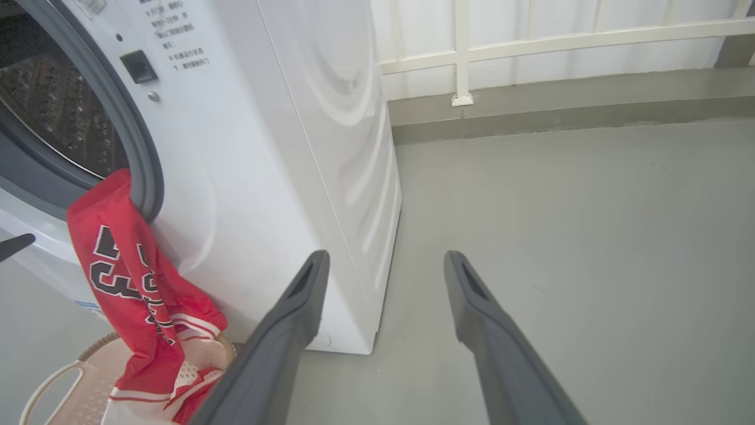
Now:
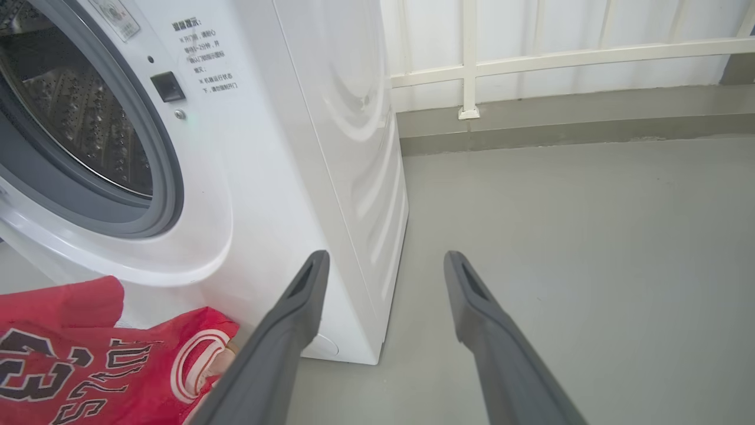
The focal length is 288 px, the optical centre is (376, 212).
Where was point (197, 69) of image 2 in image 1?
[166, 45]
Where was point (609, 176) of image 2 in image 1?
[603, 161]
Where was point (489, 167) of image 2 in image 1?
[484, 154]
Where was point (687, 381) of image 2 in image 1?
[682, 364]
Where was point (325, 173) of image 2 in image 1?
[310, 157]
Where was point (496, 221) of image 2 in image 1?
[491, 208]
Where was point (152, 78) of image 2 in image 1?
[122, 57]
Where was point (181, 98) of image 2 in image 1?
[153, 78]
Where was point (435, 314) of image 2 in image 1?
[429, 302]
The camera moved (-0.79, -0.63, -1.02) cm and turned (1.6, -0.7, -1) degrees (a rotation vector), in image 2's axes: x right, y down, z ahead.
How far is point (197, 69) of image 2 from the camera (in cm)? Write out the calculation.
In image 1: (166, 45)
Lens distortion: too large to triangulate
Depth by eye: about 19.4 cm
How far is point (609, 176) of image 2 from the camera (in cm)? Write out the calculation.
In image 1: (603, 161)
Lens distortion: small
With the camera's turn undone = (603, 161) rotated by (-1.6, 0.7, 1) degrees = (609, 173)
Parallax in y = 173 - 176 = -3 px, too small to triangulate
Depth by eye: about 70.9 cm
